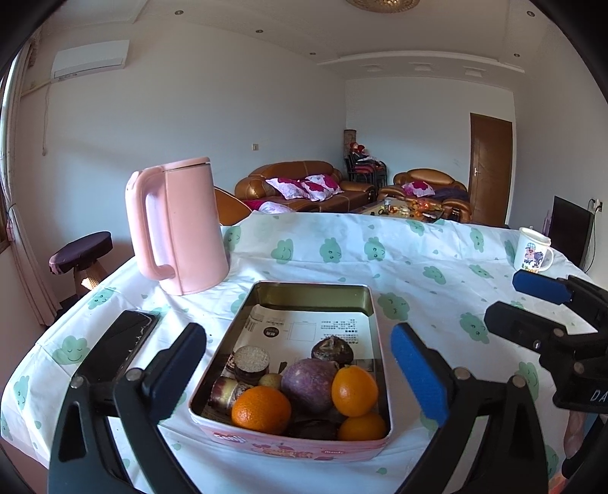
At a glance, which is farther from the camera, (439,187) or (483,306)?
(439,187)

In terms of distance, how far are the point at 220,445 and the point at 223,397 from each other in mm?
47

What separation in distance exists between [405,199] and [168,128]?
3165 millimetres

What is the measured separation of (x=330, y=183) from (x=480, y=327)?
10.419ft

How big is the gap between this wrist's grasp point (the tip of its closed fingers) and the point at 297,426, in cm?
9.3

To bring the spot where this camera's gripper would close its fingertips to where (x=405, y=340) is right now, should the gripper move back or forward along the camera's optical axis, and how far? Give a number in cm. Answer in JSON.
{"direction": "back", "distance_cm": 3.7}

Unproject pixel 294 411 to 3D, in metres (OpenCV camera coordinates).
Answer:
(-0.002, 0.123, 0.161)

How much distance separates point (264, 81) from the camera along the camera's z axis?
2502 millimetres

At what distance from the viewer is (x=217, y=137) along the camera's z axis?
7.575 ft

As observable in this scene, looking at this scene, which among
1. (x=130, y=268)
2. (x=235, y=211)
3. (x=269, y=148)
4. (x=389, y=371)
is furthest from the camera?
(x=269, y=148)

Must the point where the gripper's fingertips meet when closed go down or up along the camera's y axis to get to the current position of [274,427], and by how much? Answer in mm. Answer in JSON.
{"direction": "down", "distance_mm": 81}

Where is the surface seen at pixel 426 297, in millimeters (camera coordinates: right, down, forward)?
(200, 59, 319)

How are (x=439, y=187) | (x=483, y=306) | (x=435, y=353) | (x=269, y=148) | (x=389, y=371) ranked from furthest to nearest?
1. (x=439, y=187)
2. (x=269, y=148)
3. (x=483, y=306)
4. (x=389, y=371)
5. (x=435, y=353)

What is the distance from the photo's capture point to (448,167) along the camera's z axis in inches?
132.18

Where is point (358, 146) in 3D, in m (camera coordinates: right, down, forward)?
(1.157, -2.172, 3.964)

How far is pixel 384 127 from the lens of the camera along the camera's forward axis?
12.432ft

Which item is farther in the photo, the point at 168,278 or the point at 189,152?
the point at 189,152

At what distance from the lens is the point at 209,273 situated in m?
0.370

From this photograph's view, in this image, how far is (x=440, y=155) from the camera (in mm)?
3375

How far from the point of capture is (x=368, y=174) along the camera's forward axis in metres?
3.851

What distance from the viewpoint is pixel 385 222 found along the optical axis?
48.3cm

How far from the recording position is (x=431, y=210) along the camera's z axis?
2.080 metres

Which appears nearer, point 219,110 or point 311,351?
point 311,351

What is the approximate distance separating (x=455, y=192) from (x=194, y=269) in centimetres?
391.6

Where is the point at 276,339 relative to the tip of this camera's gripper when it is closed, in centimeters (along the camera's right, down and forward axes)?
(-2.4, 5.9, 13.3)

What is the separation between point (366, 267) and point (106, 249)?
1678 mm

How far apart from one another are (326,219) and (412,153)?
13.987 ft
